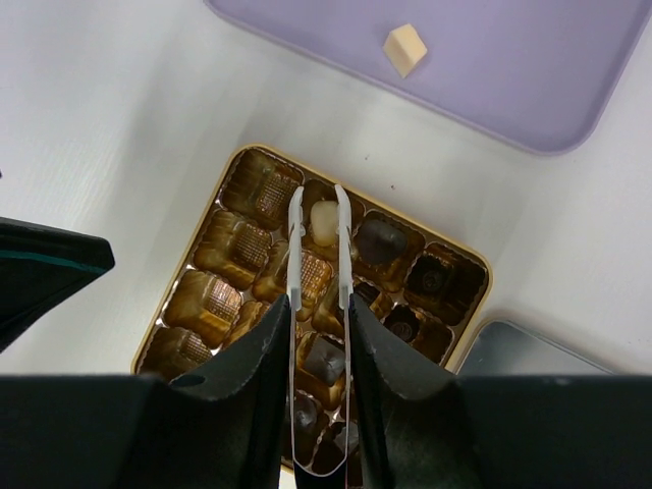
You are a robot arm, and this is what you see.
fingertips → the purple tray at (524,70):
0.251 meters
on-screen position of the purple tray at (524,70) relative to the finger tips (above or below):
above
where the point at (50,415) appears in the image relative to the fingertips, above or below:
below
